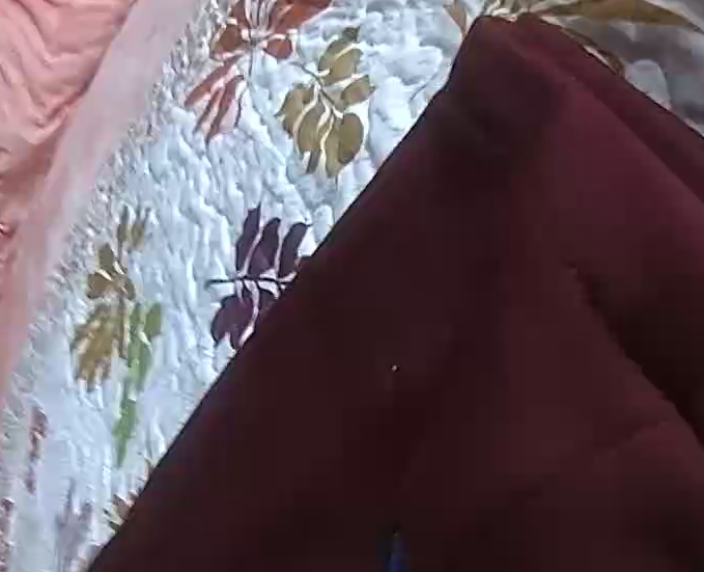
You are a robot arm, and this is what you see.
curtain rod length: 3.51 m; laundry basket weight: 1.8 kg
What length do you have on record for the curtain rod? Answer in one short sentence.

The curtain rod is 3.51 m long.

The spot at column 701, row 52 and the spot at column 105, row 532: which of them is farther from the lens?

the spot at column 105, row 532

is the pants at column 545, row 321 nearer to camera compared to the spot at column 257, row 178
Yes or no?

yes

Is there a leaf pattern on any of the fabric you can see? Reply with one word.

Yes

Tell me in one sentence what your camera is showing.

A dark maroon piece of fabric lies over a white quilted cover printed with colourful leaves, with some pink fabric at the left.

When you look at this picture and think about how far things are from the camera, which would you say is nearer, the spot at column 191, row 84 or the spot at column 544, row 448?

the spot at column 544, row 448

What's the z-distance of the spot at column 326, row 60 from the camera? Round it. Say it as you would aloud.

twenty-six centimetres

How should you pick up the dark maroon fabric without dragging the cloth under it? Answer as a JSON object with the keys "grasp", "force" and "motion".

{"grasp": "pinch a raised fold or the upper corner of the maroon fabric only", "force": "light but firm enough that the cloth doesn't slip", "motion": "lift slowly straight up and check that the quilted cover stays put"}

